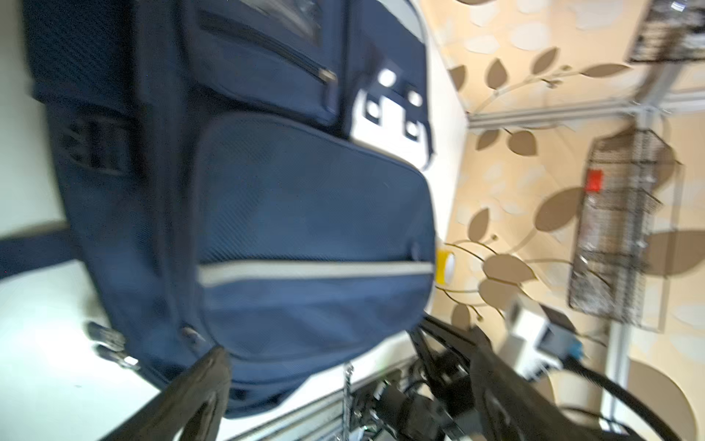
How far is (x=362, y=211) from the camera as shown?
0.733 ft

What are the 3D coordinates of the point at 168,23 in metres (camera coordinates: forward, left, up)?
(0.135, 0.101, 0.101)

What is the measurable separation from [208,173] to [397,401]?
0.543 metres

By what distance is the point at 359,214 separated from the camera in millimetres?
221

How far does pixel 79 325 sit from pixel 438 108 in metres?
0.695

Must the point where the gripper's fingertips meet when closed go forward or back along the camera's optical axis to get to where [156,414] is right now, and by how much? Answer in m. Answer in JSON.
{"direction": "back", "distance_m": 0.032}

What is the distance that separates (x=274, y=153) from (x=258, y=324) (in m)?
0.110

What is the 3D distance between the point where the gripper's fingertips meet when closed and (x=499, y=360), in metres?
0.052

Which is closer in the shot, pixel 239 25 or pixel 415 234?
pixel 239 25

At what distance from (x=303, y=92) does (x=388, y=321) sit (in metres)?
0.212

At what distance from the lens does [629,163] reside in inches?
21.67

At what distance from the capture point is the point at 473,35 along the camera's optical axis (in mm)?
557

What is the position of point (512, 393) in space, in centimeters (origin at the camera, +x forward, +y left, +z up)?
(7.1, -4.6, -4.7)

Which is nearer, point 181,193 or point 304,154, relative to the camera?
point 181,193

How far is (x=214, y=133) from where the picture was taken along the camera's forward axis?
0.476 feet

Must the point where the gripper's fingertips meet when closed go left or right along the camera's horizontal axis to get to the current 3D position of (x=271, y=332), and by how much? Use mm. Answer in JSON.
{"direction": "left", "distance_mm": 57}

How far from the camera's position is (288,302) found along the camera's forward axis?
0.176 metres

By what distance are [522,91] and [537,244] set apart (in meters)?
0.399

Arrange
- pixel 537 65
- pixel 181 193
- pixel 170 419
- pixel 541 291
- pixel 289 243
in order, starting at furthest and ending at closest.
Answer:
1. pixel 541 291
2. pixel 537 65
3. pixel 289 243
4. pixel 181 193
5. pixel 170 419

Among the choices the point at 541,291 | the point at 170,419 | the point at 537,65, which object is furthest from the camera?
the point at 541,291

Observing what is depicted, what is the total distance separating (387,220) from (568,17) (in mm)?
578

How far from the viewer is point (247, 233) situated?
6.32 inches

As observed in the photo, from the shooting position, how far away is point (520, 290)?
689mm

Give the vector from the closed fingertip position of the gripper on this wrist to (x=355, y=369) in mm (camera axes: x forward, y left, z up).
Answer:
(371, -8, -217)

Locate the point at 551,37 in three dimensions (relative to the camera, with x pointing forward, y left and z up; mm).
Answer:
(520, -425, 362)

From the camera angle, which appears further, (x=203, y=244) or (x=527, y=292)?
(x=527, y=292)

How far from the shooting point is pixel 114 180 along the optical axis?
0.141 meters
